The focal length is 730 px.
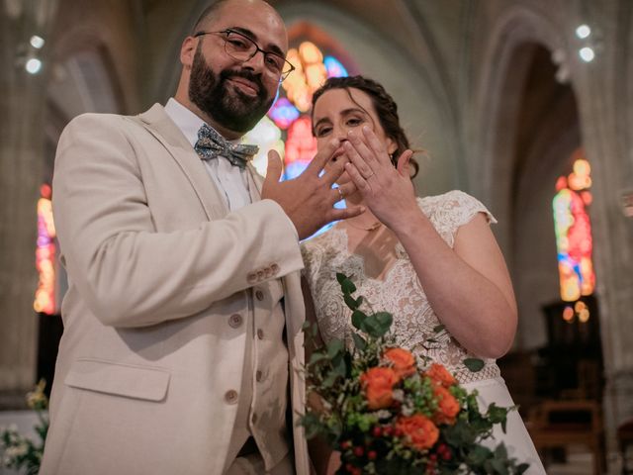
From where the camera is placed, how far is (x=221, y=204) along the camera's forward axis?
1804mm

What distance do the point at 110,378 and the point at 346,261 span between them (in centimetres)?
114

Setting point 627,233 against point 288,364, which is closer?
point 288,364

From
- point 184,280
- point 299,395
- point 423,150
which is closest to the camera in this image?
point 184,280

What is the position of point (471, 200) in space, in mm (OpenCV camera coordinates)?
(505, -121, 2371)

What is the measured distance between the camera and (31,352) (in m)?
9.81

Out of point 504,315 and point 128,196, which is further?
point 504,315

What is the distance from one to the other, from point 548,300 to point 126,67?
11.5 m

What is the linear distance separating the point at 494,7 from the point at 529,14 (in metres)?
1.84

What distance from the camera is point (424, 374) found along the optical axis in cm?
151

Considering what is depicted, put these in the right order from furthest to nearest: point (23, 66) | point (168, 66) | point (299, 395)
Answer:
point (168, 66) → point (23, 66) → point (299, 395)

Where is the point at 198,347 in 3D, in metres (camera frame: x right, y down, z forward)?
(-0.26, 0.24, 1.59)

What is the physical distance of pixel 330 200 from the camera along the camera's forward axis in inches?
67.4

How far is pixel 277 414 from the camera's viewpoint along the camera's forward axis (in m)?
1.78

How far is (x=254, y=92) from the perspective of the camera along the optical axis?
6.44 ft

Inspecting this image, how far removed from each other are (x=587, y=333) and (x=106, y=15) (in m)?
11.4

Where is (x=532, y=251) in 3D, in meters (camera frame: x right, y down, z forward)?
(5.49, 0.36, 18.47)

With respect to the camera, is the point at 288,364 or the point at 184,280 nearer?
the point at 184,280

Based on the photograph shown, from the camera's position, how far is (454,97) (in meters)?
16.6

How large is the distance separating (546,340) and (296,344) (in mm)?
17230

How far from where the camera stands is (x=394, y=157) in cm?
275

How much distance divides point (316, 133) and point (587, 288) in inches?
662

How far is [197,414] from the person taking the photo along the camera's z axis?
1532 mm
